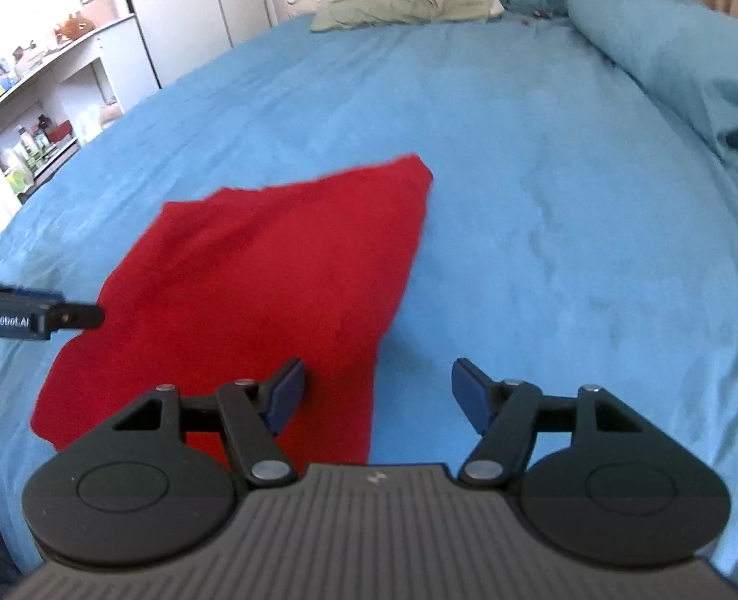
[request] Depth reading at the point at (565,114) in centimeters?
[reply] 34.6 cm
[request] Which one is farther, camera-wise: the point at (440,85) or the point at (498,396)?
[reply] the point at (440,85)
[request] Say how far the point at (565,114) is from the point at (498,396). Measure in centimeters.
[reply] 40.7 cm
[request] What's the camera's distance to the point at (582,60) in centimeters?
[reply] 48.9 cm
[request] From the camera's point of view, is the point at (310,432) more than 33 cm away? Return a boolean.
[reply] false
